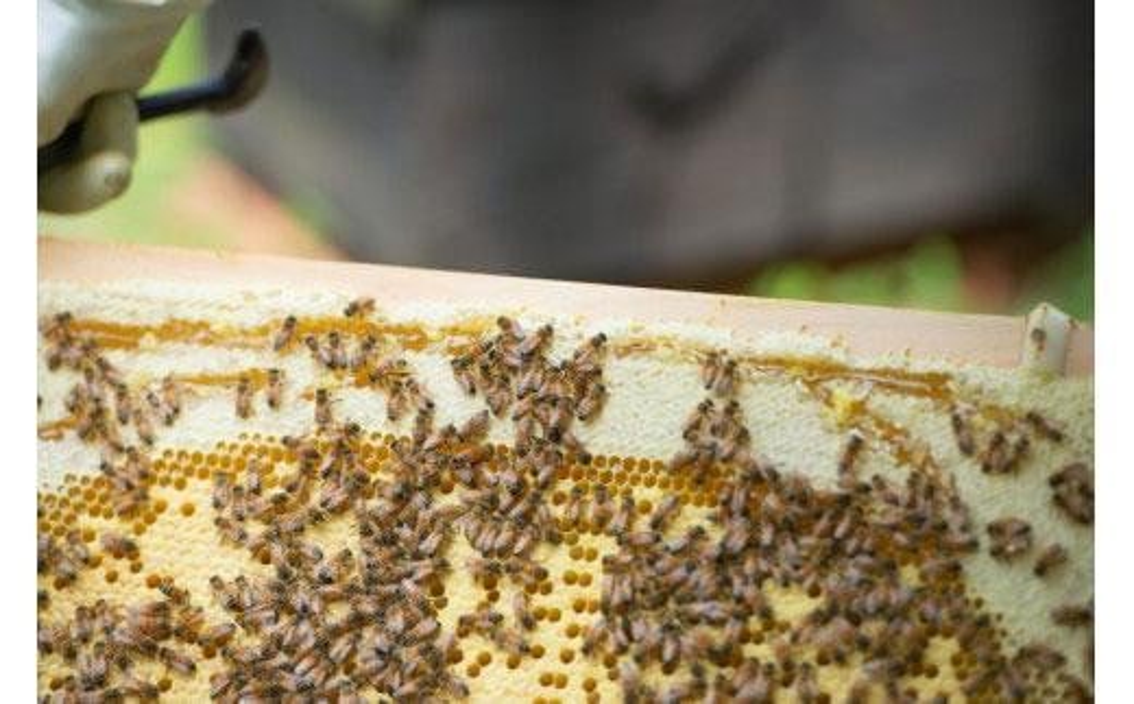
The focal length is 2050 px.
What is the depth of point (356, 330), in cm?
72.7
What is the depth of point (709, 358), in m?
0.713
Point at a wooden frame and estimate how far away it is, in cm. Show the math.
Pixel: (572, 299)
Edges: (40, 256), (1087, 343)
Apparent size = √((1087 − 40)² + (343 − 256)²) = 1051 px
True size ≈ 37.0 cm
Depth = focal length × true size / apparent size = 2050 × 37.0 / 1051 = 72.2 cm
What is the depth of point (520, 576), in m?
0.705
